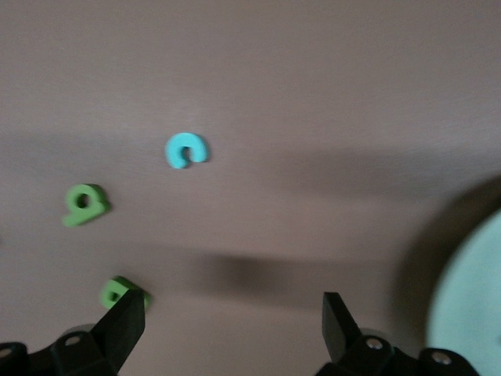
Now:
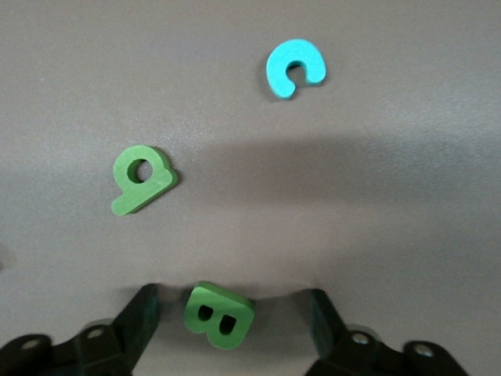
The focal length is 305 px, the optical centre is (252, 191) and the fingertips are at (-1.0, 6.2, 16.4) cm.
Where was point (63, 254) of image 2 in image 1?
[31, 244]
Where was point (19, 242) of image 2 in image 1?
[6, 232]
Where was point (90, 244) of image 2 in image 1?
[46, 241]
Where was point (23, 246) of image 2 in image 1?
[8, 235]
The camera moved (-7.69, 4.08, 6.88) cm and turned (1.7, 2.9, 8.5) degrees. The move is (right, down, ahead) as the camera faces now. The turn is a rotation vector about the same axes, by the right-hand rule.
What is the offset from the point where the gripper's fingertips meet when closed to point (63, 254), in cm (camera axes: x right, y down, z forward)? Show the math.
Same point in image 1: (31, 244)
Lens distortion: small
With the camera's turn undone = (31, 244) rotated by (-1.7, -2.9, -8.5) degrees = (16, 290)
Parallax in x = 16 - 63 = -47 px
Pixels from centre = 16 - 252 = -236 px
Depth = (focal length * move right - pixels from centre * move ahead) / parallax = (305 * (-7.69) - (-236) * 6.88) / (-47) = (-2345.45 - (-1623.68)) / (-47) = -721.77 / (-47) = 15.4 cm
Right of the camera: about -9.7 cm
Down from the camera: about 3.2 cm
Offset = (right, down, depth) - fingertips = (-9.7, 3.2, 15.4) - (-1.0, 6.2, 16.4) = (-8.7, -3.0, -1.0) cm
Between the fingers? no
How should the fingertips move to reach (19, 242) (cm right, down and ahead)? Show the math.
Same point in image 1: (6, 232)
Lens distortion: small
With the camera's turn undone = (6, 232) rotated by (-1.7, -2.9, -8.5) degrees = (-12, 282)
Parallax in y = 282 - 242 = 40 px
Pixels from centre = 282 - 191 = 91 px
Depth = (focal length * move down - pixels from centre * move ahead) / parallax = (305 * 4.08 - 91 * 6.88) / 40 = (1244.4 - 626.08) / 40 = 618.32 / 40 = 15.5 cm
Right of the camera: about -12.1 cm
Down from the camera: about 2.6 cm
Offset = (right, down, depth) - fingertips = (-12.1, 2.6, 15.5) - (-1.0, 6.2, 16.4) = (-11.1, -3.6, -0.9) cm
Between the fingers? no
